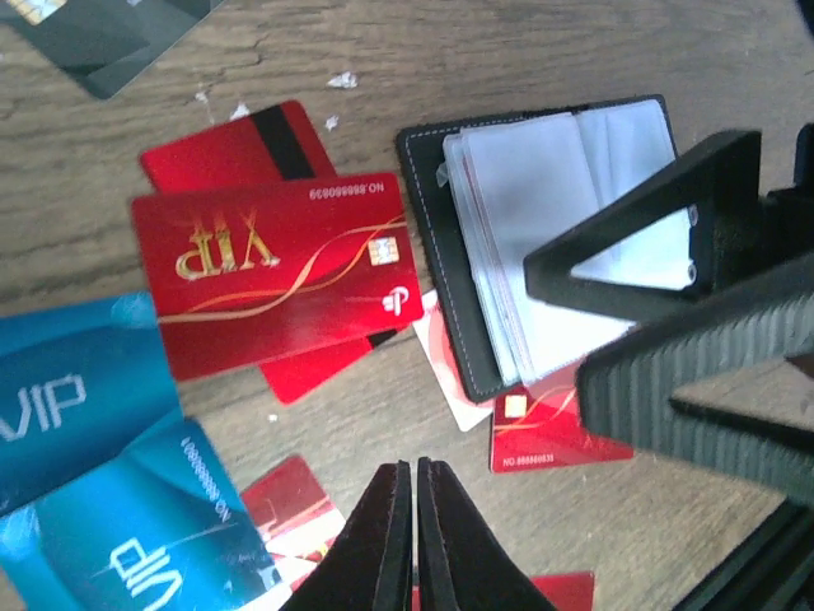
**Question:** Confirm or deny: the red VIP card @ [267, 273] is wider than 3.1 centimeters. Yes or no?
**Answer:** Yes.

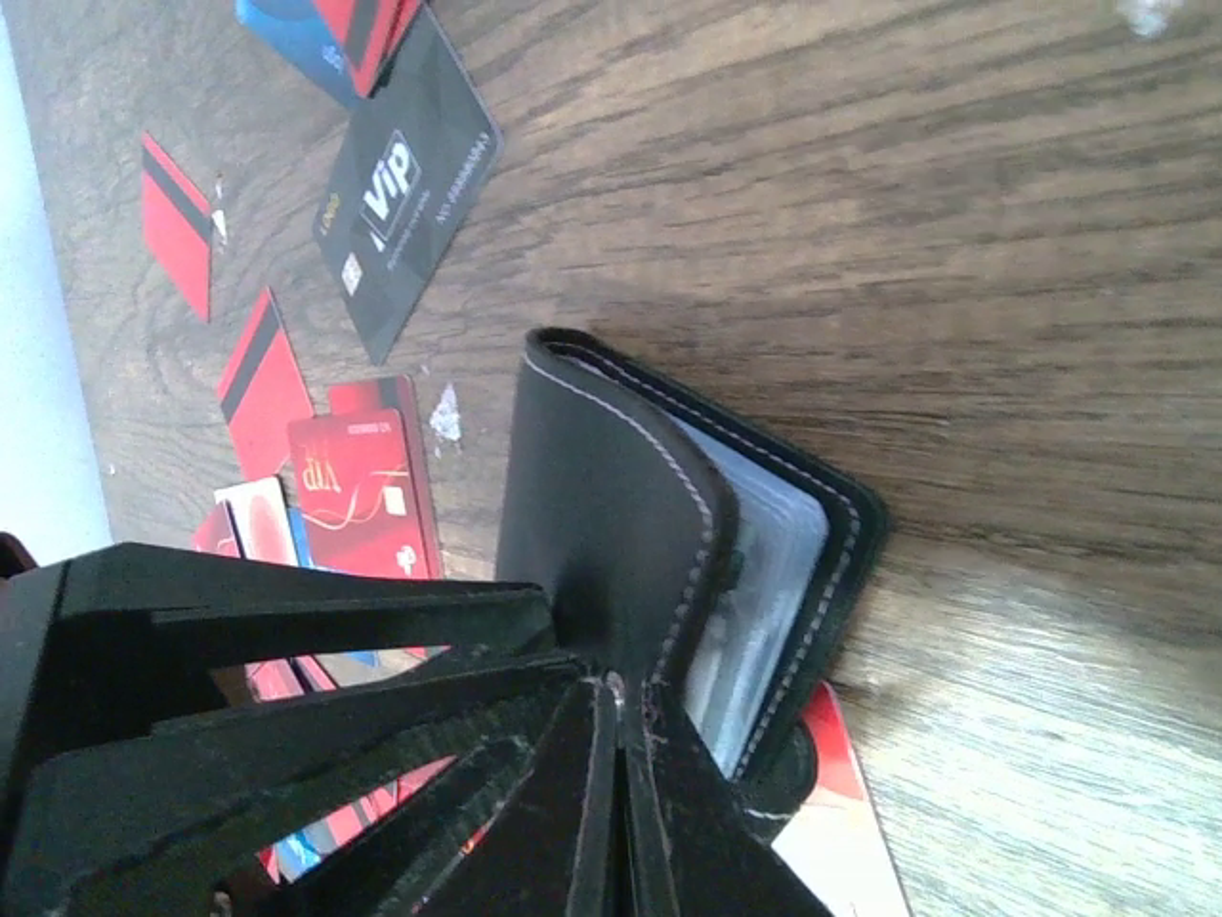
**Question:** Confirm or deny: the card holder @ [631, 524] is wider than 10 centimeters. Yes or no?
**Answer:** No.

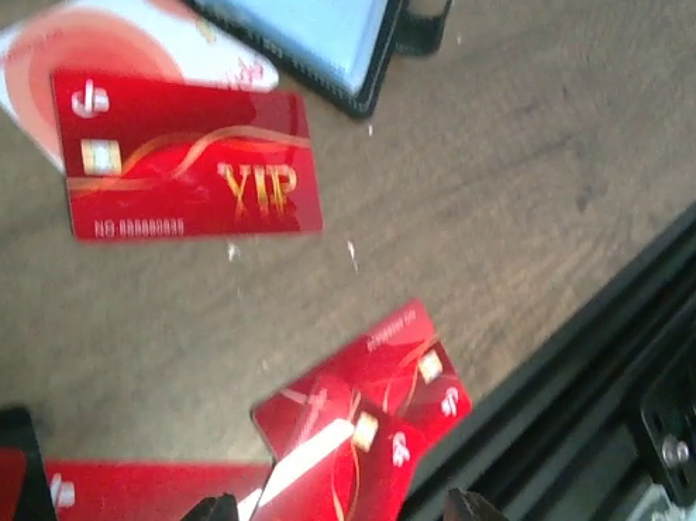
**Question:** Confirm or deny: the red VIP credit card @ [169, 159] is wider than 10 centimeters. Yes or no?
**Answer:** No.

